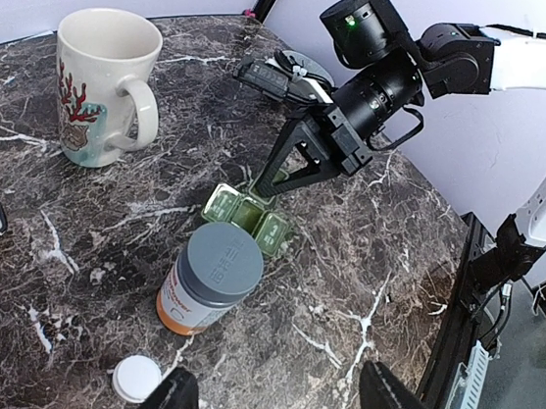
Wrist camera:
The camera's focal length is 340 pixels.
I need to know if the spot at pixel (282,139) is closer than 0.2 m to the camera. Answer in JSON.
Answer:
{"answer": false}
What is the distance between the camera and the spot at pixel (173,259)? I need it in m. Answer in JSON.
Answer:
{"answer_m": 0.303}
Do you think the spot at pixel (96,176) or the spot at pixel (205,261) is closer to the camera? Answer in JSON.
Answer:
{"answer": "spot at pixel (205,261)"}
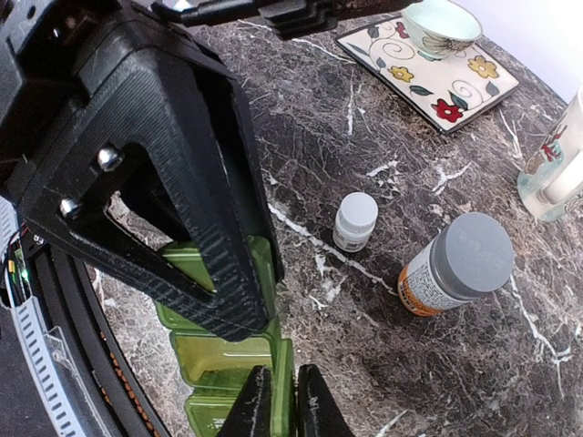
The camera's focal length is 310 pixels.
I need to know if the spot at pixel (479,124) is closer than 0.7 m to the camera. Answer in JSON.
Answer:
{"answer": true}
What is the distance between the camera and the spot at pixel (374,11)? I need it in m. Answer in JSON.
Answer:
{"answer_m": 0.084}
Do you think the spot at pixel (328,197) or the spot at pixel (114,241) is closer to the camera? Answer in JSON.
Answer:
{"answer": "spot at pixel (114,241)"}
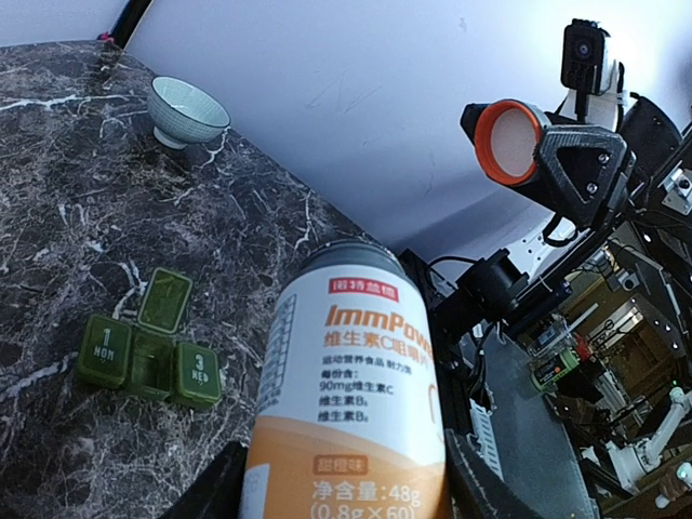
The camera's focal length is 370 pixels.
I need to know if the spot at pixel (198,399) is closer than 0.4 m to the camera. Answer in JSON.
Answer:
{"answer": true}
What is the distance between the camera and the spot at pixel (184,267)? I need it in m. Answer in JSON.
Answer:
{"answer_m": 0.296}
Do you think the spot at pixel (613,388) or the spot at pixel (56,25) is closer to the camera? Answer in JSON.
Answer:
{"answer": "spot at pixel (56,25)"}
